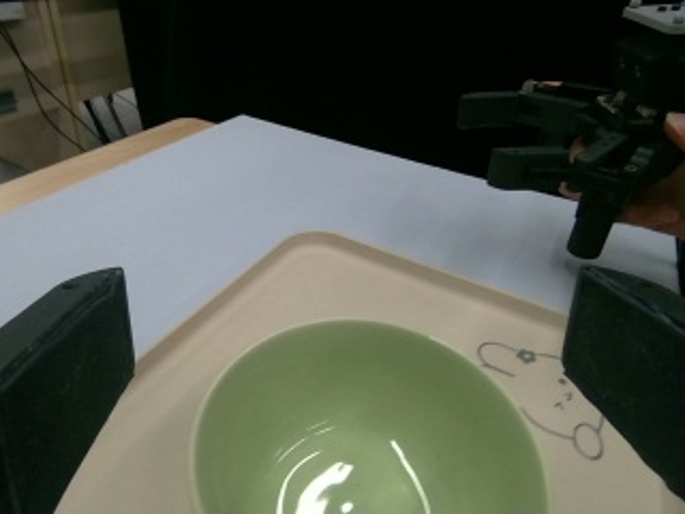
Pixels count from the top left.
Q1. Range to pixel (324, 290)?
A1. about 32.7 centimeters

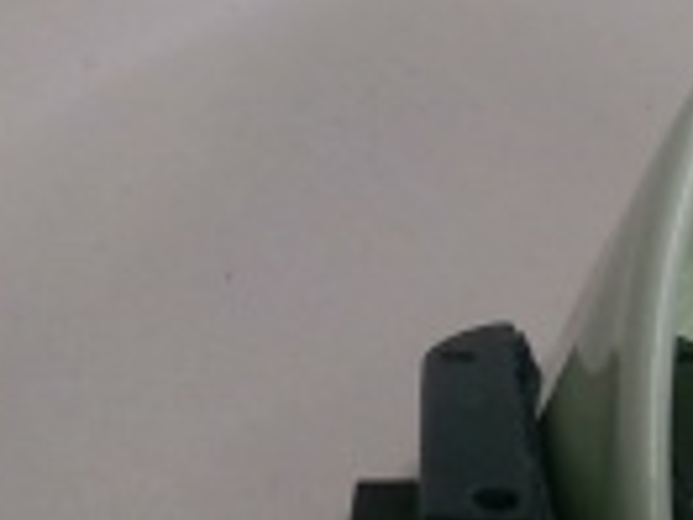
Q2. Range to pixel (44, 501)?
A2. about 11.8 centimeters

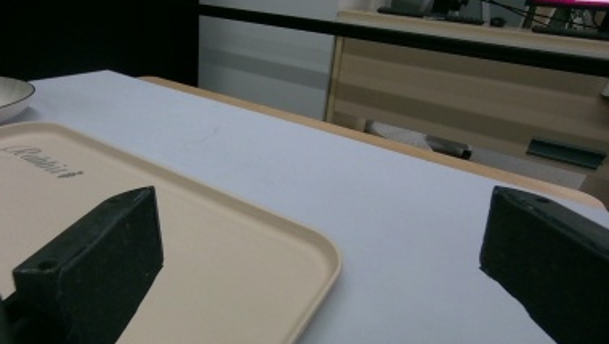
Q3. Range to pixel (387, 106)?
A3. about 139.4 centimeters

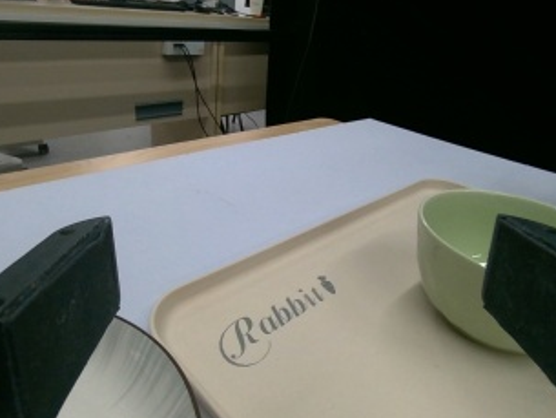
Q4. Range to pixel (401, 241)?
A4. about 29.9 centimeters

